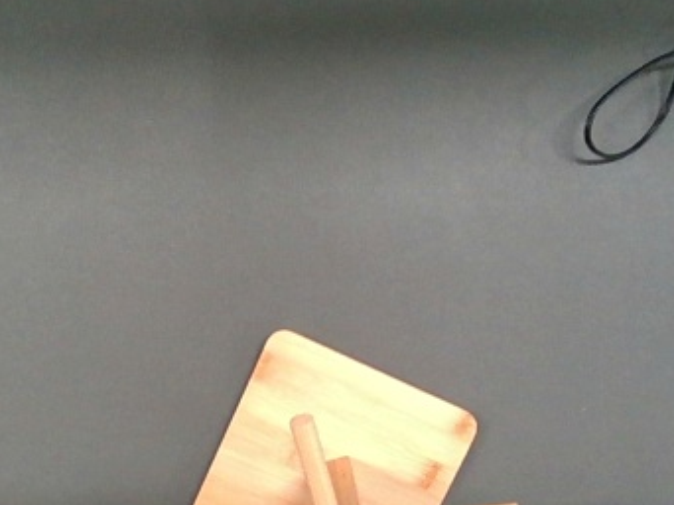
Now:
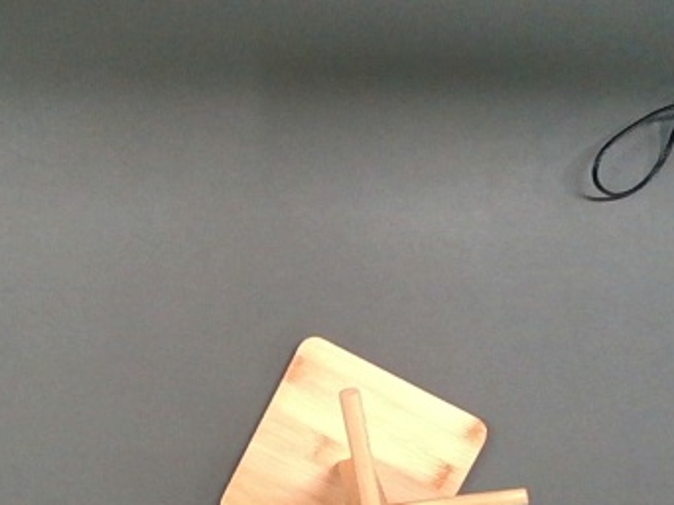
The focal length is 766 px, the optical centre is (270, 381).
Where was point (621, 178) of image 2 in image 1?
[617, 137]
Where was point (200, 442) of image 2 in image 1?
[165, 449]
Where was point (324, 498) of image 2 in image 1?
[301, 504]
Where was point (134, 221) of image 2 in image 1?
[79, 211]
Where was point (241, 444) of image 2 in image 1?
[210, 449]
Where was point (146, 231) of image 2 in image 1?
[93, 221]
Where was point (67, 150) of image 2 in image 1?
[0, 135]
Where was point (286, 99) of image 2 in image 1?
[240, 65]
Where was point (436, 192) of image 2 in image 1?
[411, 162]
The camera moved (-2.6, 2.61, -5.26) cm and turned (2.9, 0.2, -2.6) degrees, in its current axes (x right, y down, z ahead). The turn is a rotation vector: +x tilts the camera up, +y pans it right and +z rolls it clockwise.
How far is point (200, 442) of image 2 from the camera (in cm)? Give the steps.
In image 1: (165, 449)
Lens distortion: small
Without the rotation = (165, 449) rotated by (-2.9, -0.2, 2.6) degrees = (158, 483)
Disparity in x = 158 - 200 = -42 px
Pixels from centre = 158 - 270 = -112 px
Depth = (focal length · move right - pixels from centre · move ahead) / disparity = (766 · (-2.6) - (-112) · (-5.26)) / (-42) = (-1991.6 - 589.12) / (-42) = -2580.72 / (-42) = 61.4 cm
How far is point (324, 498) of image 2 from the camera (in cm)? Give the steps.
In image 1: (301, 504)
Lens distortion: small
Without the rotation = (301, 504) rotated by (-2.9, -0.2, 2.6) degrees = (292, 545)
Disparity in y = 545 - 498 = 47 px
Pixels from centre = 545 - 381 = 164 px
Depth = (focal length · move down - pixels from centre · move ahead) / disparity = (766 · 2.61 - 164 · (-5.26)) / 47 = (1999.26 - (-862.64)) / 47 = 2861.9 / 47 = 60.9 cm
